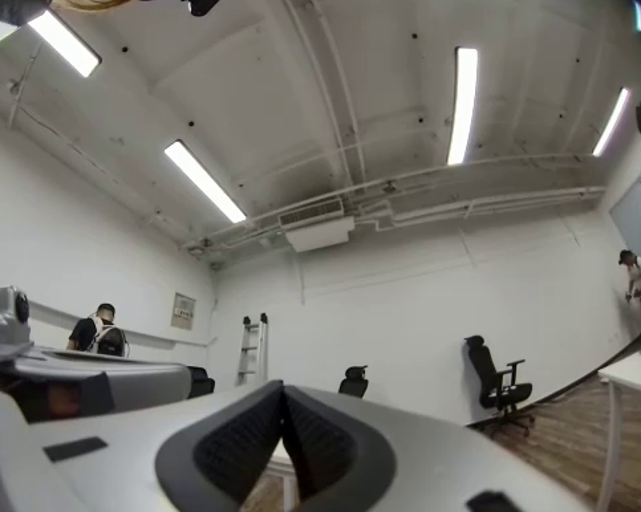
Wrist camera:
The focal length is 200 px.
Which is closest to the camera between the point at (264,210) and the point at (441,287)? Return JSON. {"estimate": "point at (441,287)"}
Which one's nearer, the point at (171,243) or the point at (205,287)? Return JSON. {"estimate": "point at (171,243)"}
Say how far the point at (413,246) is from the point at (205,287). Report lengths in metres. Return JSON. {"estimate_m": 3.84}
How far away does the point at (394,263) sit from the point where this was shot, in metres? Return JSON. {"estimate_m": 3.17}
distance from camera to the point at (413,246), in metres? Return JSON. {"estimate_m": 3.23}
